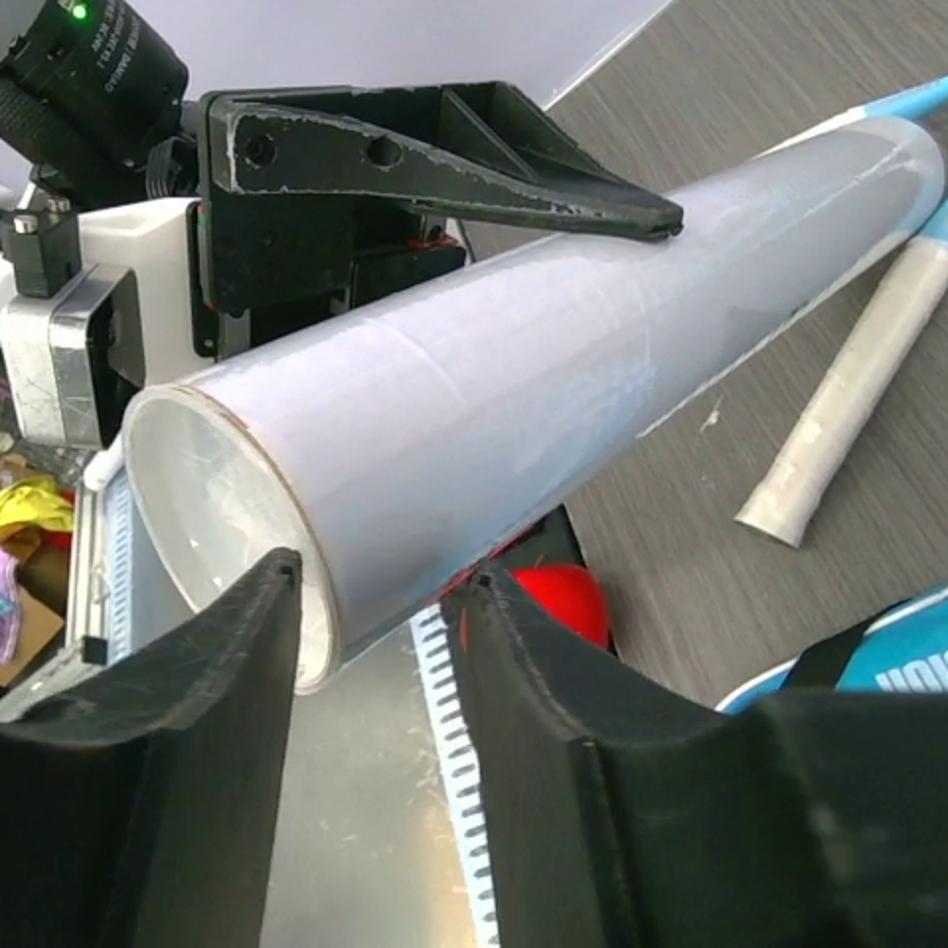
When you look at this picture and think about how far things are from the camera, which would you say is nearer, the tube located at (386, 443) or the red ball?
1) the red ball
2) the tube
2
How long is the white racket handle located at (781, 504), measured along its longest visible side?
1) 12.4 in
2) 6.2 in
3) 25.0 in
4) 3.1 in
2
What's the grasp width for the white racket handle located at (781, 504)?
1.0 in.
